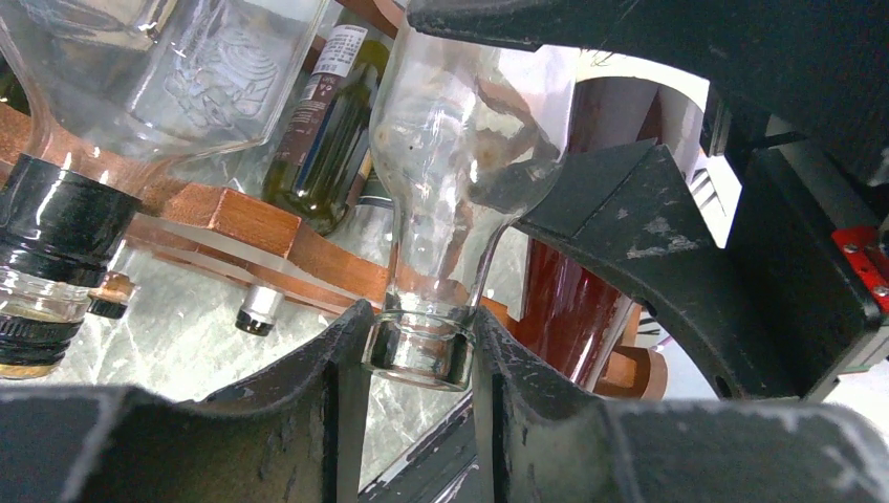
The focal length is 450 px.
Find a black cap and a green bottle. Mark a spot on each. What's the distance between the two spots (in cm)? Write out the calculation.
Black cap: pixel (248, 324), depth ≈ 34.7 cm
Green bottle: pixel (319, 168), depth ≈ 35.5 cm
Difference across the image ≈ 13.2 cm
Depth difference = 35.5 − 34.7 = 0.8 cm
Total distance = √(difference across the image² + depth difference²) = √(13.2² + 0.8²) = 13.2 cm
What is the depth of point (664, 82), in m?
0.198
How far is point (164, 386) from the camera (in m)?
0.350
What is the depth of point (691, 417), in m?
0.033
